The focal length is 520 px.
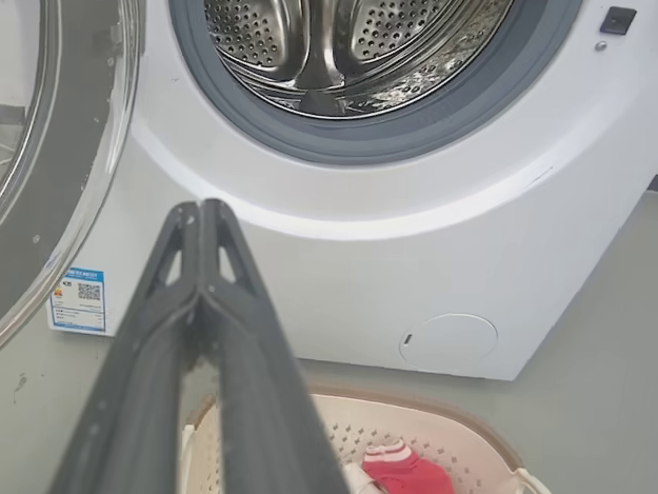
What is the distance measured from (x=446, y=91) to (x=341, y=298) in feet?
0.83

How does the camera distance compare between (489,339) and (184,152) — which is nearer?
(184,152)

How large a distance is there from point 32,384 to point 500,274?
558mm

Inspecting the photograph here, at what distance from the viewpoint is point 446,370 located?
73.0 centimetres

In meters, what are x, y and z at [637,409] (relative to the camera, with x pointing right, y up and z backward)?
(0.405, -0.214, -0.811)

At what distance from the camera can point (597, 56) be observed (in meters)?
0.48

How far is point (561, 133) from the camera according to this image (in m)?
0.53

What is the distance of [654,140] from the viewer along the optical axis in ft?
1.72

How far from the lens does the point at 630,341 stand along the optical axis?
2.997 feet

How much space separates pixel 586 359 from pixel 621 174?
0.40 m

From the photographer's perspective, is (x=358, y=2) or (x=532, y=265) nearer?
(x=532, y=265)

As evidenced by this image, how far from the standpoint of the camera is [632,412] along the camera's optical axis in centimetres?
80.3

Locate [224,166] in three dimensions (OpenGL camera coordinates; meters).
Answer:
(-0.104, 0.079, -0.508)

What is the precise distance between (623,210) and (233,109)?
1.297ft

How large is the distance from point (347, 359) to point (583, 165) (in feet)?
1.14

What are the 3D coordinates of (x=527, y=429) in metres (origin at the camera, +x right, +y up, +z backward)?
(0.241, -0.225, -0.740)

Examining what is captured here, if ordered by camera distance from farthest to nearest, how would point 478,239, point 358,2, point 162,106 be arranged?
point 358,2 → point 478,239 → point 162,106

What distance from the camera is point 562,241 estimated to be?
0.59 meters

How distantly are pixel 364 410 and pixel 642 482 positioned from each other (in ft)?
1.31

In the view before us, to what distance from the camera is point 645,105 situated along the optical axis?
19.60 inches

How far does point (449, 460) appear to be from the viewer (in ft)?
1.82

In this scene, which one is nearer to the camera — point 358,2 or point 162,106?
point 162,106

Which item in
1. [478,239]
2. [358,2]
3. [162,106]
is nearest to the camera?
[162,106]
